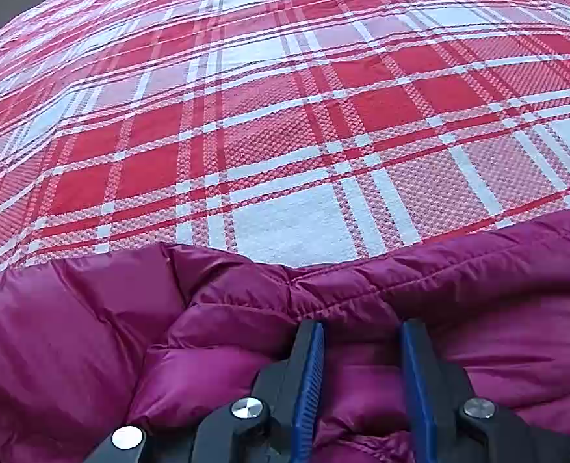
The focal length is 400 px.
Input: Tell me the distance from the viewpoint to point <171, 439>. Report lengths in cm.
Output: approx. 7.6 cm
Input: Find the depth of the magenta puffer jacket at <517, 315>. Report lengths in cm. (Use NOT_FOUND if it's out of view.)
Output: approx. 10.7 cm
